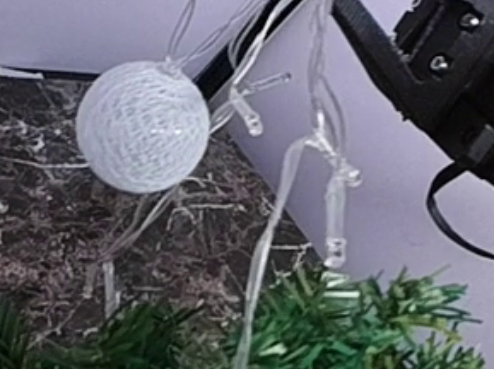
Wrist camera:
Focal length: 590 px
Input: If you swept your gaze across the photo from one side edge to the other, which edge, right or left, should you start from to reach the white ball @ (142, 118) as early as possible?
Output: left
Input: Placing a thin print of this photo face down on a lightbox and looking down through the paper, which side would the white ball appear on: left or right?
Output: right
